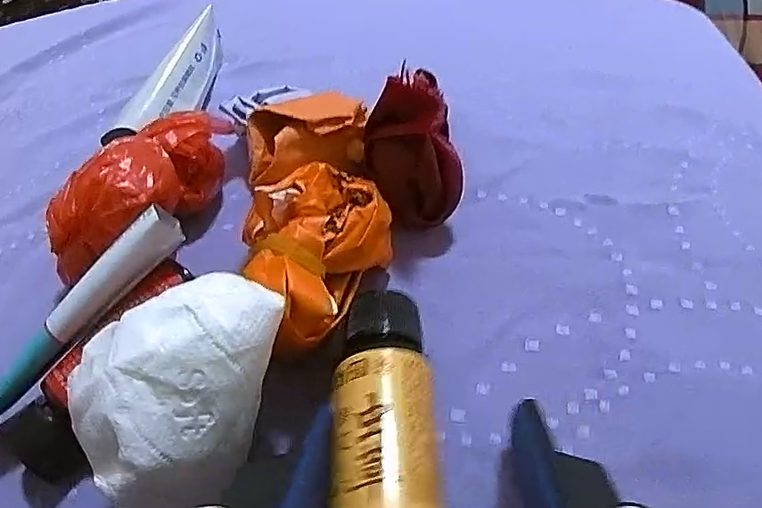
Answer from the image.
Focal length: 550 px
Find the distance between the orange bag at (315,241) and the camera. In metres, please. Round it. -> 0.13 metres or so.
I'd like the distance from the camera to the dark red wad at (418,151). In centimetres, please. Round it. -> Maybe 16 centimetres.
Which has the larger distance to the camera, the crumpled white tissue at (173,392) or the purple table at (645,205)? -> The purple table is farther.
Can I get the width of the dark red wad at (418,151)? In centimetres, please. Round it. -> I'd estimate 3 centimetres.
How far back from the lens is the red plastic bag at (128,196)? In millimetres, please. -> It's 139 millimetres away.
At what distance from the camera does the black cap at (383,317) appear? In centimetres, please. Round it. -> 13 centimetres or so.
